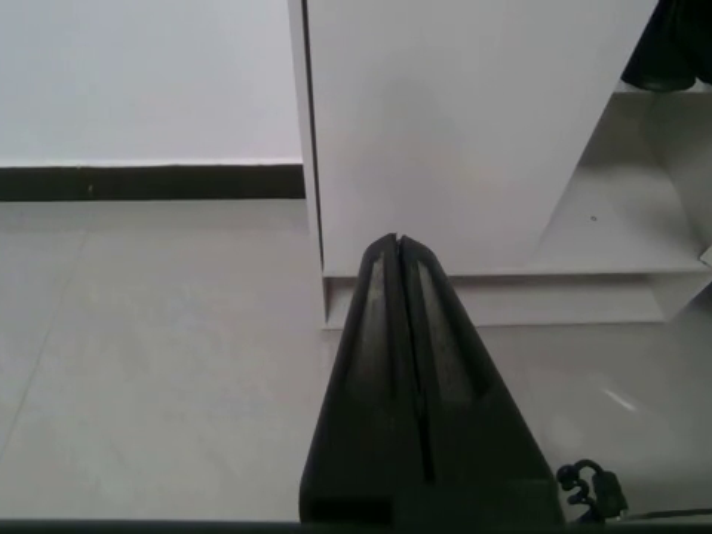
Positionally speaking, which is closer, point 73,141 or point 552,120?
point 552,120

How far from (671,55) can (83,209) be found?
0.876 m

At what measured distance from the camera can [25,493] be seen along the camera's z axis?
59.2 centimetres

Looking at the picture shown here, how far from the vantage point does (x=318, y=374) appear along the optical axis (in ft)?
2.253

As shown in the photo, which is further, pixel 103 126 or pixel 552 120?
pixel 103 126

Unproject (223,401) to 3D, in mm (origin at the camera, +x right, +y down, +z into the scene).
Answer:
(-184, 184, 661)

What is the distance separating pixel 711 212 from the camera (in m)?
0.628

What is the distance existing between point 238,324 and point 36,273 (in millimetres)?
341

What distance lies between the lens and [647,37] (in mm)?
516

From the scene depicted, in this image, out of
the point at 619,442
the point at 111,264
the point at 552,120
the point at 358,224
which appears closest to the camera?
the point at 552,120

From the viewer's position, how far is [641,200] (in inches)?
27.26

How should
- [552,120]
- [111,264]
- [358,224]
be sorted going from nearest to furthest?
1. [552,120]
2. [358,224]
3. [111,264]

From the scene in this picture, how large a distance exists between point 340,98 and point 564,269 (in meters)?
0.386

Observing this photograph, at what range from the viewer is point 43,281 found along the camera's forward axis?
75.6 centimetres

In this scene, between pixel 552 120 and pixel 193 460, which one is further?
pixel 193 460

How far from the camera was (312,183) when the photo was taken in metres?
0.480

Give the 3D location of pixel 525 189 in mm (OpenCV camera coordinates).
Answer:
(177, -82, 509)

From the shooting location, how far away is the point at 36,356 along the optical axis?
2.258ft

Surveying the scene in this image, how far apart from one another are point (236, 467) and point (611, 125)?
0.753 m

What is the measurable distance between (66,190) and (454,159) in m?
0.684

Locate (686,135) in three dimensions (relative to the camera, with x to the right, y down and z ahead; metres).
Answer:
(0.459, -0.183, 0.670)

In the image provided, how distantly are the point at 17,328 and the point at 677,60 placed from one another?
0.917 meters

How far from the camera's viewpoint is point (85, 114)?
730 mm
